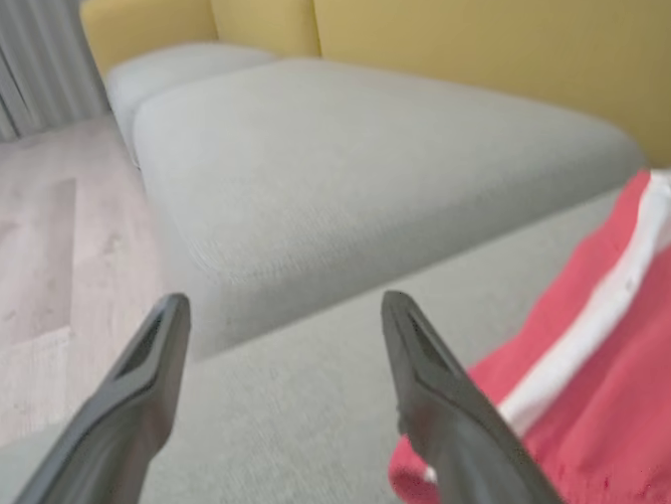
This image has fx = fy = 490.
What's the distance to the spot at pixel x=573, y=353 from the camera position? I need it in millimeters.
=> 195 mm.
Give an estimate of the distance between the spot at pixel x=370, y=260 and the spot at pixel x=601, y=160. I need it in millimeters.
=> 299 mm.
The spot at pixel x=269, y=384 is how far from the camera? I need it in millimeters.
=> 270 mm.
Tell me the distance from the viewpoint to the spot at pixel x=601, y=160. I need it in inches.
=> 22.8 in.
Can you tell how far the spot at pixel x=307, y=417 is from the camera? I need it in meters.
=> 0.239 m.
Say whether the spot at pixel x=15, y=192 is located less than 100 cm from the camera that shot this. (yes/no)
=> No.
